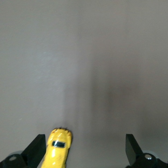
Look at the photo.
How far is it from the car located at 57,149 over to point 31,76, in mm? 155 mm.
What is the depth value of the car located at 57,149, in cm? 26.3 cm.
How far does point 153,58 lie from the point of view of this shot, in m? 0.297 m.
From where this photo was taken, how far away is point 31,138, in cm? 29.4 cm.
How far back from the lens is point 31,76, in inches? 11.4 in.
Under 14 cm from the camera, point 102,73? No.
